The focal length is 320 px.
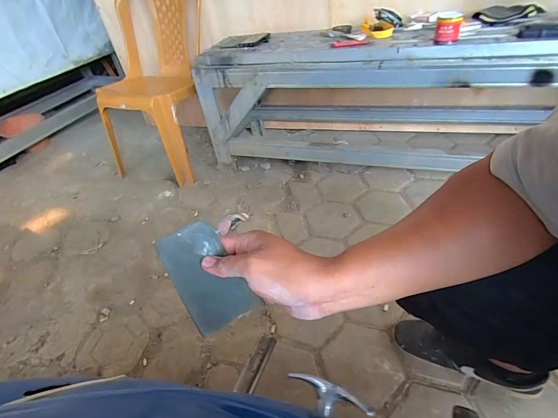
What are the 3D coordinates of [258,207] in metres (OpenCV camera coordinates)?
(-0.084, -0.005, 1.314)

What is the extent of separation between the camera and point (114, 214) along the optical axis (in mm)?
1415

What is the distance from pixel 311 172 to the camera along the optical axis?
144.4 centimetres

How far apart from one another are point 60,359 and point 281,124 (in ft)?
4.529

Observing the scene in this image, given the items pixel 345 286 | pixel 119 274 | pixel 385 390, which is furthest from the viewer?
pixel 119 274

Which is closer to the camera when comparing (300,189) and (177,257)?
(177,257)

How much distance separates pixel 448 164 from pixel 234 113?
84.8 centimetres

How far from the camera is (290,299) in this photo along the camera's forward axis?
0.322m

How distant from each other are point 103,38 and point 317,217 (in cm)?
184.4

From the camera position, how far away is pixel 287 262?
326 millimetres

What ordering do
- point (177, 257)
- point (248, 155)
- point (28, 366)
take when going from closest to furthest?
point (177, 257)
point (28, 366)
point (248, 155)

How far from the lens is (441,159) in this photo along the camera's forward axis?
114.3 centimetres

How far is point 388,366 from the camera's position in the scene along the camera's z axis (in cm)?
78.8

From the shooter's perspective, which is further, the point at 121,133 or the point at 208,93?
the point at 121,133

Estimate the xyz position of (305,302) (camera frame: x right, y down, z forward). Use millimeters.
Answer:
(27, 96, 326)

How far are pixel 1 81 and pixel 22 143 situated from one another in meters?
0.388

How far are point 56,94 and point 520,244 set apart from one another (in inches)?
104.34

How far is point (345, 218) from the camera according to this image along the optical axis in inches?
46.55

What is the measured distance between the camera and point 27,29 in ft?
5.183

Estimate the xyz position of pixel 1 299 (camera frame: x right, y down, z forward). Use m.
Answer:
(-0.942, 0.308, 1.080)

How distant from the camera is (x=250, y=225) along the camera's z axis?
1.225 meters

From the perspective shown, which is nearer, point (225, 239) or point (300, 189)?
point (225, 239)

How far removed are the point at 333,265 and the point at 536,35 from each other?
99.4cm
